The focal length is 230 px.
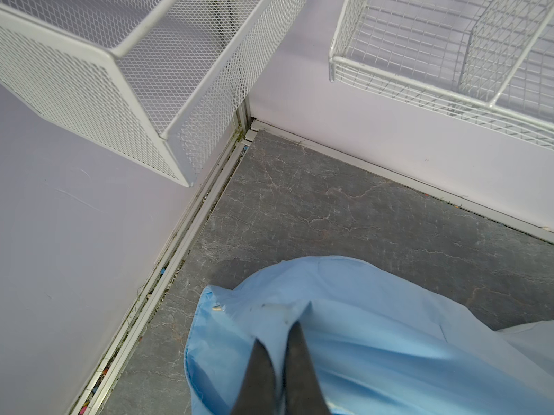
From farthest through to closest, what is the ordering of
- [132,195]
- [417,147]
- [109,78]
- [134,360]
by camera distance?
[417,147] → [134,360] → [132,195] → [109,78]

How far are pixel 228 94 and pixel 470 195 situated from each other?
535mm

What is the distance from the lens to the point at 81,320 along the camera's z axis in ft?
1.115

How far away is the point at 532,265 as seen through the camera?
42.9cm

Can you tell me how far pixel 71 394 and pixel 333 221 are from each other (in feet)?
1.655

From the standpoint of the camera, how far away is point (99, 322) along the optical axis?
1.221ft

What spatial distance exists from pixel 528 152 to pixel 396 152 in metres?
0.185

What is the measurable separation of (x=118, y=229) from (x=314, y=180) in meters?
0.360

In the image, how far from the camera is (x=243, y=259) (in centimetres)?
43.5

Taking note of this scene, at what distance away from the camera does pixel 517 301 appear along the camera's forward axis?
1.339 feet

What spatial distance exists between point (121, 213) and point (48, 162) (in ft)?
0.416

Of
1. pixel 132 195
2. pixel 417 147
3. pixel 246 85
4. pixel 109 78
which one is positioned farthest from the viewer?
pixel 417 147

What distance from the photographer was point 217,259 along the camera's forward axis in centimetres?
43.7

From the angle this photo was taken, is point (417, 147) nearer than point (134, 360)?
No

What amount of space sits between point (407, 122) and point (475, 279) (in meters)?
0.288

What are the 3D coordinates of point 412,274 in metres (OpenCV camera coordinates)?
(0.242, 0.113, 0.424)

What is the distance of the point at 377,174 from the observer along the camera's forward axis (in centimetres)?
49.8

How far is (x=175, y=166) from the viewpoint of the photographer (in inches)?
5.74

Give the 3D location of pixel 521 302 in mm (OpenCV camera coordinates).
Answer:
(420, 153, 408)

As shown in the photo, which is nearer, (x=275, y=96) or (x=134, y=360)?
(x=134, y=360)

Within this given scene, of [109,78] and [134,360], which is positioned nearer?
[109,78]

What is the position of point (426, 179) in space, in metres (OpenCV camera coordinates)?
(0.316, -0.055, 0.497)

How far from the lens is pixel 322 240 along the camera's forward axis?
1.469 feet
